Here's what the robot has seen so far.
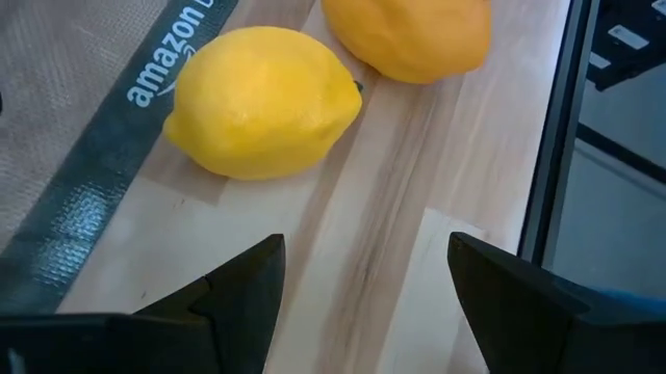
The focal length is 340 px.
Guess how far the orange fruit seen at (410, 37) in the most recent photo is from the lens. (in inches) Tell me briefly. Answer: Somewhere near 5.2 inches.
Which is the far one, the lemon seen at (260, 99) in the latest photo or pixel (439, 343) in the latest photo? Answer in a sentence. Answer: Pixel (439, 343) in the latest photo is further away.
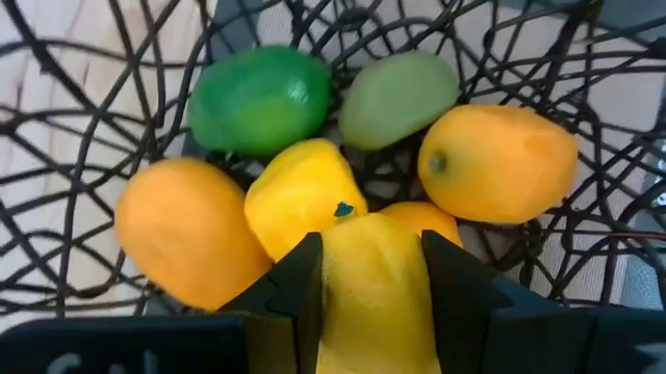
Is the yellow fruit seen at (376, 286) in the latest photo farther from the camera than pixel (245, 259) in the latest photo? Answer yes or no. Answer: no
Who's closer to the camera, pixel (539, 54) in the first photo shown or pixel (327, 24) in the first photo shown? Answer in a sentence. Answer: Pixel (327, 24) in the first photo shown is the nearer one.
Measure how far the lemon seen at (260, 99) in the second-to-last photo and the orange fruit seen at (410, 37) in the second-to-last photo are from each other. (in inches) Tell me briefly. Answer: Somewhere around 2.7 inches.
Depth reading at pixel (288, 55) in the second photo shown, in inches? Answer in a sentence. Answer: The camera is 5.7 inches from pixel (288, 55) in the second photo shown.
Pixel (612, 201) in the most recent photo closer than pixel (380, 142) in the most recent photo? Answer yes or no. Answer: no
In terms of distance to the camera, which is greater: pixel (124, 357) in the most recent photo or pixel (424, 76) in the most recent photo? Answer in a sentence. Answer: Pixel (424, 76) in the most recent photo lies farther out.
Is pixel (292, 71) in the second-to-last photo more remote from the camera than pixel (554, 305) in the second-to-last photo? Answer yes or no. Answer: yes
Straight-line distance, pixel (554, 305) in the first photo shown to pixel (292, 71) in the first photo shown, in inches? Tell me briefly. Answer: 3.6 inches or so.
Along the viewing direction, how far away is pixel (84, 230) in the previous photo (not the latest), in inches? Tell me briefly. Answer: Roughly 4.9 inches.
